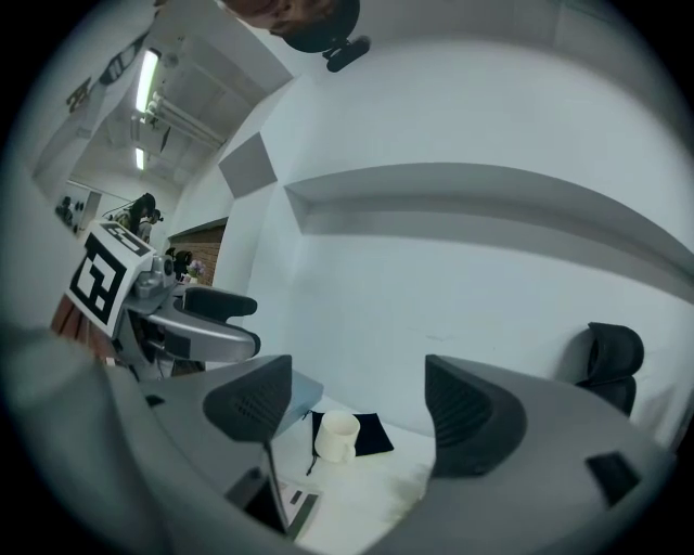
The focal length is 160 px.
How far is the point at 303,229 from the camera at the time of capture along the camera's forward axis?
2.341 feet

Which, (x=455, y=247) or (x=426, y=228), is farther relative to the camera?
(x=426, y=228)

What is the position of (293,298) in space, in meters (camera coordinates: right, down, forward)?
(-0.243, 0.101, 0.674)

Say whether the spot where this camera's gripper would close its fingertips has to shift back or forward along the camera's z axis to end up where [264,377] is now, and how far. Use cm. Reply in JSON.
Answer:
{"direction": "back", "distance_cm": 4.6}

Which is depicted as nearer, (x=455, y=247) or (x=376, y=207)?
(x=455, y=247)

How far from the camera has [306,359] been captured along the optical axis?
1.958 feet

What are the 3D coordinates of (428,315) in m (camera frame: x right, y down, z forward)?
(0.231, 0.120, 0.442)

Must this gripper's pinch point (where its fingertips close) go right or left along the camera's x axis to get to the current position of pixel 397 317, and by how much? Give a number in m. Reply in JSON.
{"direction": "right", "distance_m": 0.153}

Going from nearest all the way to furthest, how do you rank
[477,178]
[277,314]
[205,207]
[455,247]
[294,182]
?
[477,178], [455,247], [294,182], [277,314], [205,207]

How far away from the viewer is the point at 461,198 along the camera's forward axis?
17.36 inches

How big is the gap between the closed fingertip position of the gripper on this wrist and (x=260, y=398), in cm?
6.0

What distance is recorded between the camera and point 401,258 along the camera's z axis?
0.50m

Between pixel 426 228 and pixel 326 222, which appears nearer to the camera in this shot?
pixel 426 228

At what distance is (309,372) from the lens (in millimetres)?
580

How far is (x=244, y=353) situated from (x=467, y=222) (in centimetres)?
59.3

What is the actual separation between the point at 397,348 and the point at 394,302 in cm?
14.1

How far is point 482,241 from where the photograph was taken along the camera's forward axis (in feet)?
1.32

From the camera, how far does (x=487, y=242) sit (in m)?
0.40

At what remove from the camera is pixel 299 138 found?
1.933ft

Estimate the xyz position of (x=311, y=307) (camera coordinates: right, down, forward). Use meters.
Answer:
(-0.150, 0.127, 0.625)

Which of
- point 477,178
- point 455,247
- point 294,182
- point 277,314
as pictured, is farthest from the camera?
point 277,314

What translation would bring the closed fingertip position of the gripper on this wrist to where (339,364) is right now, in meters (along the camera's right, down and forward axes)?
(-0.028, 0.264, 0.426)

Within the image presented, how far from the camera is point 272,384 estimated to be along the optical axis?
6.6cm

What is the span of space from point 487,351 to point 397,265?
373mm

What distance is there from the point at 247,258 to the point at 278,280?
0.15 m

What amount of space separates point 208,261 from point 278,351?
1.29m

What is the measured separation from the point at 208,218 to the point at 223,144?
1747 mm
